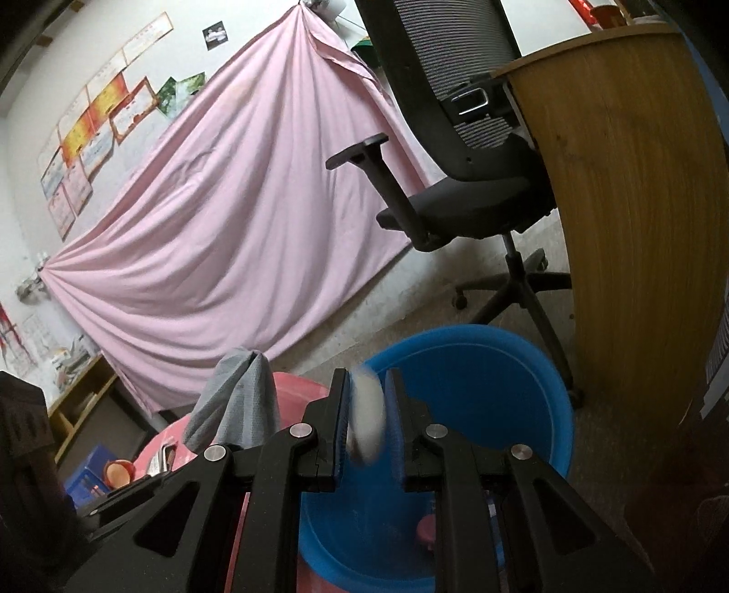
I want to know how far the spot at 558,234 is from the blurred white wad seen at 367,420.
~1.371 metres.
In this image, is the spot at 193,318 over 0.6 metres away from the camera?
Yes.
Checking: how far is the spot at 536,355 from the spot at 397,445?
~0.174 metres.
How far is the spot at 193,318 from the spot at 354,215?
~0.783 metres.
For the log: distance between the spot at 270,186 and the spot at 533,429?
~1.032 metres.
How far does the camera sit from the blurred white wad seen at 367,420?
~0.098 metres.
